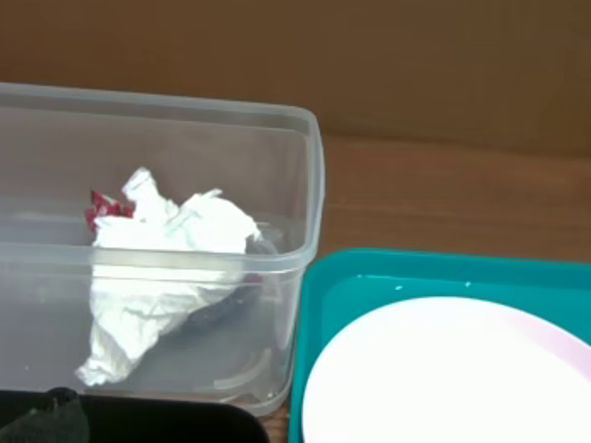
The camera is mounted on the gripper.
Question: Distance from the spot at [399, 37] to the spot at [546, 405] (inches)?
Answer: 15.6

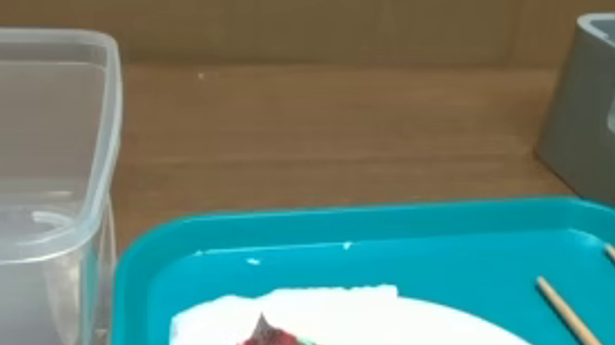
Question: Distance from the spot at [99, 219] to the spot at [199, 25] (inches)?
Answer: 15.3

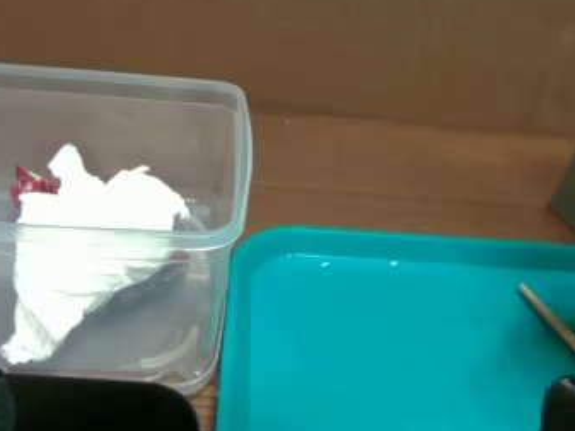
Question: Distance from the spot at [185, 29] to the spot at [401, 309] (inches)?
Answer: 14.6

